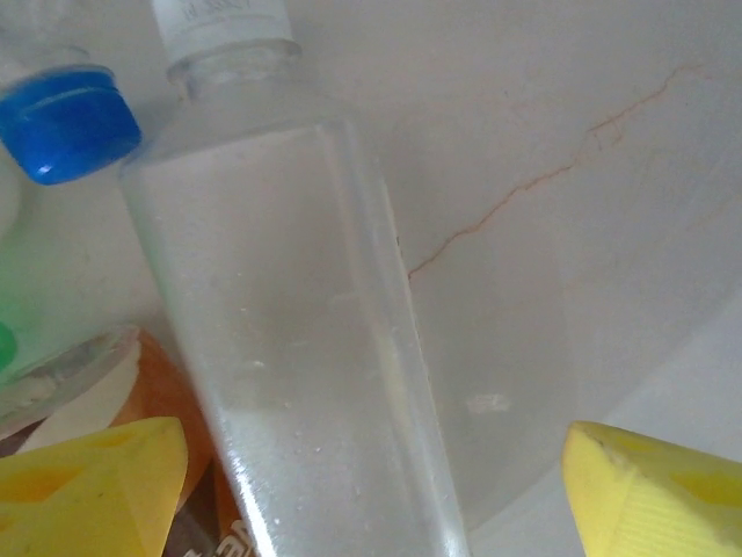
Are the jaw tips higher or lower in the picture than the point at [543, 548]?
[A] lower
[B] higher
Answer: [B]
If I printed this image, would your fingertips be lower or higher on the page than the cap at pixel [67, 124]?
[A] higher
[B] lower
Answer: [B]
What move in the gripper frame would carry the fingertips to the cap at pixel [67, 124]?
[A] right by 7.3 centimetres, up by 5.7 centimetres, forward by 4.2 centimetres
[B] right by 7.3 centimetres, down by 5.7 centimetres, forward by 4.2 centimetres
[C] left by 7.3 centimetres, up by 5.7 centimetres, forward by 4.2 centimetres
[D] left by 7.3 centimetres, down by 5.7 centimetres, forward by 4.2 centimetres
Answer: [C]
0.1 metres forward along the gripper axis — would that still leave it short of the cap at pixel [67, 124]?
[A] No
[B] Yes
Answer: [A]
